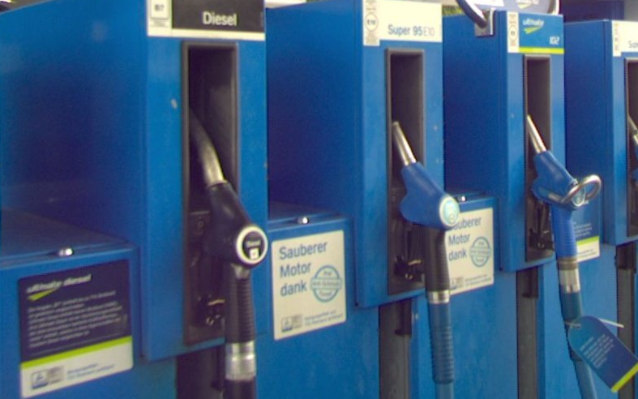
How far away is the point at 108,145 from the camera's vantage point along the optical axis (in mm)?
2422

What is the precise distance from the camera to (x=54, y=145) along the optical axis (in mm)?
2292

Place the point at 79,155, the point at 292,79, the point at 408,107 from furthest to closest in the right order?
the point at 79,155 > the point at 408,107 > the point at 292,79

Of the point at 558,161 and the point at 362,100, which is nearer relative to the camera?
the point at 362,100

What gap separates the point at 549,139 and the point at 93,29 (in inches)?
605

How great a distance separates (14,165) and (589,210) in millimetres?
9224

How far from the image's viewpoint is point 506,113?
2.19 metres

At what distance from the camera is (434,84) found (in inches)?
69.8

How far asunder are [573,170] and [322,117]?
14214 mm

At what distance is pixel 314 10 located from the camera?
1.71 m

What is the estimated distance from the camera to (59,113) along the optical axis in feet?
7.17

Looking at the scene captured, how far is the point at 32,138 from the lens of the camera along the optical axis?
239 centimetres

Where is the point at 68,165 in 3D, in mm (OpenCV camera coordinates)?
(-739, -100, 2441)

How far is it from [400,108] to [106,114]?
2.58 ft

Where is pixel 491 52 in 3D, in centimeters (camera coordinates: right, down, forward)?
(35, -29, 160)

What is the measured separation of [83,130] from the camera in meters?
2.17

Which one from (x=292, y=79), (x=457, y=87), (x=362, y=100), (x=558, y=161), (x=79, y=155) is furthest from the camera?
(x=558, y=161)

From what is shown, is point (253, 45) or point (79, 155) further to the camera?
point (79, 155)

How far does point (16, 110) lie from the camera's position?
2220 millimetres

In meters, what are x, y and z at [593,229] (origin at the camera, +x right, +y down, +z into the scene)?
(3.07, 0.33, 8.91)

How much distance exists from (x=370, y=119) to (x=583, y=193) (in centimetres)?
1057

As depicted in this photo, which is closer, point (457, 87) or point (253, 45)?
point (253, 45)

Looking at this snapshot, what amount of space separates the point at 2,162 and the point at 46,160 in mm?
126
